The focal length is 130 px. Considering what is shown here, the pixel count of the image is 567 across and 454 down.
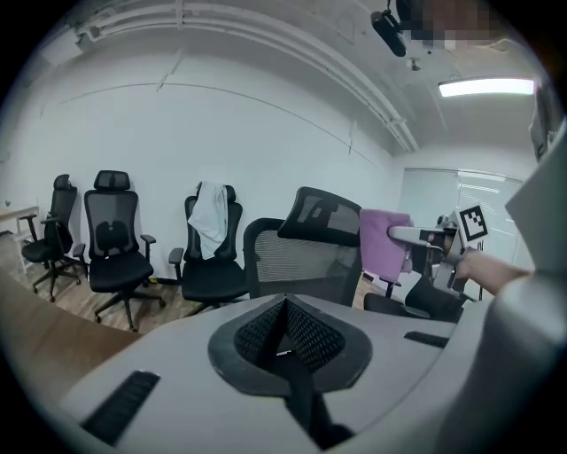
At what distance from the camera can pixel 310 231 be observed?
436mm

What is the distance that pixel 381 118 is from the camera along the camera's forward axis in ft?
4.411

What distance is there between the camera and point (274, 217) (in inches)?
57.58

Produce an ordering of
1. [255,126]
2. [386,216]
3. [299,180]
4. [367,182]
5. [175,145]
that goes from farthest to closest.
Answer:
1. [367,182]
2. [299,180]
3. [255,126]
4. [175,145]
5. [386,216]

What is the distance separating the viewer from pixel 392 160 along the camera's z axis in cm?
208.8

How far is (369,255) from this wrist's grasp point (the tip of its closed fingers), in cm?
20.9

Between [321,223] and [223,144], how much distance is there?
4.045 feet

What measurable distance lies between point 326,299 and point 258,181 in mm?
1200

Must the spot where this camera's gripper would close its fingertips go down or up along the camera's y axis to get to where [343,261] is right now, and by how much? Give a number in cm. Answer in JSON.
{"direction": "down", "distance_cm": 7.6}

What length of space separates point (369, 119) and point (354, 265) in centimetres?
266.3

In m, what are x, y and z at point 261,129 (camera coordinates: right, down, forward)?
(-0.227, -1.021, 1.183)

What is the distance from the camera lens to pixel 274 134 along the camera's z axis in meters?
1.243

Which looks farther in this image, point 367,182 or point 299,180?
point 367,182

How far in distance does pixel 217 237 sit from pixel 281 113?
57.24 inches

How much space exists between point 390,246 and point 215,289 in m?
0.974

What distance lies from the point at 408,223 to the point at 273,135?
147.3cm

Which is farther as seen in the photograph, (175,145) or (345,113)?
(345,113)

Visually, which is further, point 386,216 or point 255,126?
point 255,126

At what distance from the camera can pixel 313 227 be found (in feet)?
1.415

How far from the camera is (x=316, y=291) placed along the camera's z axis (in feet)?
1.523

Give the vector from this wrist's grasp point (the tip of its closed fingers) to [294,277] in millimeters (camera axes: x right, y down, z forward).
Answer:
(28, 109, 329)

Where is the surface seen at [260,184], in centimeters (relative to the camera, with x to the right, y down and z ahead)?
(-24.4, -45.3, 131.8)

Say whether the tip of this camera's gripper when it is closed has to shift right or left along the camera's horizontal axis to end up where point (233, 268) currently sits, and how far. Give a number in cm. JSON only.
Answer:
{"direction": "left", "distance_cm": 45.4}

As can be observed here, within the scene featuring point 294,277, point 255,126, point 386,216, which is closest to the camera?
point 386,216

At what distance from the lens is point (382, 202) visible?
2.191m

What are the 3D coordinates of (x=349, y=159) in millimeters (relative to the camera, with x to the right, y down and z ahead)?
(941, -1008, 1688)

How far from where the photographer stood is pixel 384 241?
223 mm
